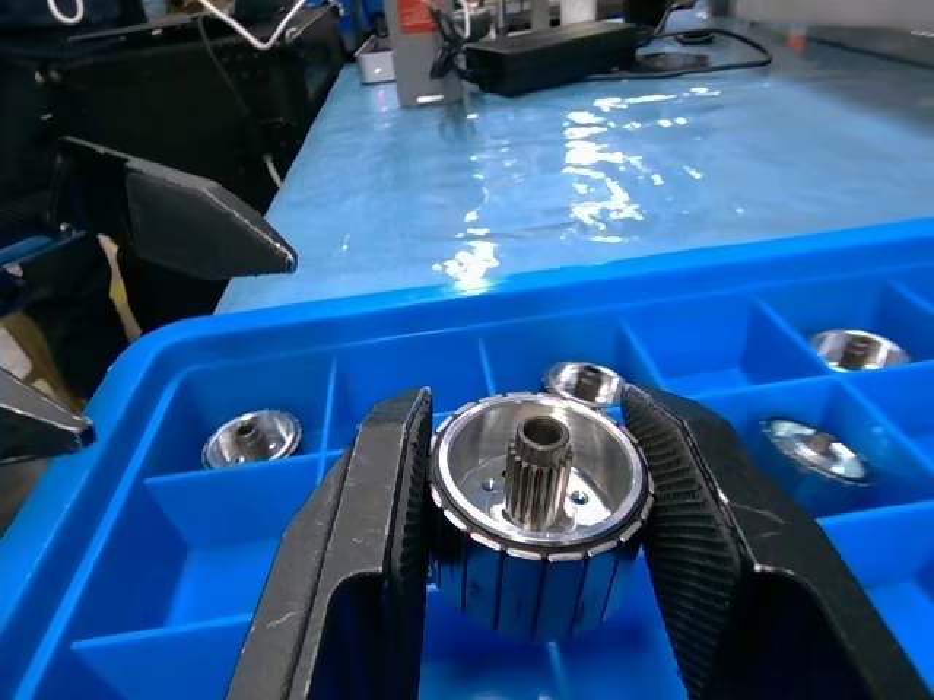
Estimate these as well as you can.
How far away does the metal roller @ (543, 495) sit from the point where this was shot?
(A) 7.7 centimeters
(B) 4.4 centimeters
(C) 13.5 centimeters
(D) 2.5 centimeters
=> (A) 7.7 centimeters
